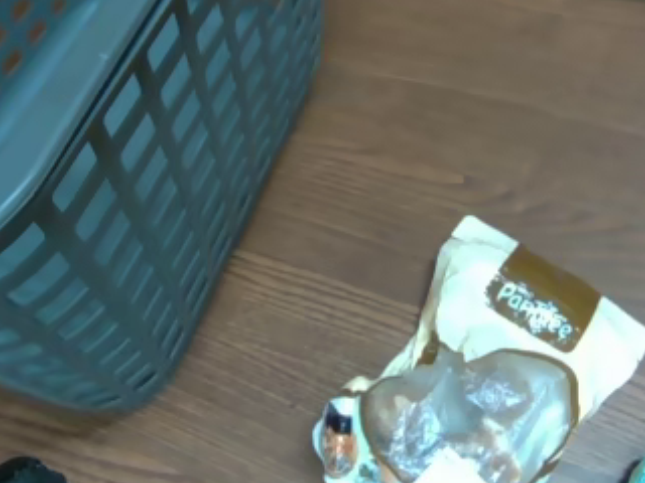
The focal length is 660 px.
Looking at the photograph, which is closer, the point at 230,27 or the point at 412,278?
the point at 230,27

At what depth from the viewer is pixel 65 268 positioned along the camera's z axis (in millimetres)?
271

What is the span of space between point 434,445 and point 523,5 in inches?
17.10

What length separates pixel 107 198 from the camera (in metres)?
0.280

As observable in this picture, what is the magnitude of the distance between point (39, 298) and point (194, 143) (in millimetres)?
117

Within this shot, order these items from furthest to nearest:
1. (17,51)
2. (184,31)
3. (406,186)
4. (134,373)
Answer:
1. (17,51)
2. (406,186)
3. (134,373)
4. (184,31)

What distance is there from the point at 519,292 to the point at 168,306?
0.744 ft

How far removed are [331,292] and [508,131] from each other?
0.675 feet

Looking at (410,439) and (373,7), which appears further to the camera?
(373,7)

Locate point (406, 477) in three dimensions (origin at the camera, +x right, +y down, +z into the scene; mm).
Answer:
(49, 137, 370)

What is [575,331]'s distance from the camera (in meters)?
0.418

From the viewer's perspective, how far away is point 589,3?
0.607 meters

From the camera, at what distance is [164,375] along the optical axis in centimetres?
41.5

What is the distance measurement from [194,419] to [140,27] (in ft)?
0.876

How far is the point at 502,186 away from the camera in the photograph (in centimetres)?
51.0

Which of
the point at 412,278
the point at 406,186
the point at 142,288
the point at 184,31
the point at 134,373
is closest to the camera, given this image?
the point at 184,31

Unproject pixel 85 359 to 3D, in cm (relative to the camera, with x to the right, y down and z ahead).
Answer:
(-11.3, 5.7, 32.1)

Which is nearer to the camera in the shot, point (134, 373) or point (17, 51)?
point (134, 373)

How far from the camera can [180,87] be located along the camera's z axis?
1.002 ft

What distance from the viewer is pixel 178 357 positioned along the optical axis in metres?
0.422

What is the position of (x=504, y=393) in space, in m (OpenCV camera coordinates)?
(0.114, 0.095, 0.399)

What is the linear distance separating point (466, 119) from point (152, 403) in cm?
33.2

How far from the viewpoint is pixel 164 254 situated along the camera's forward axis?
34.2 cm
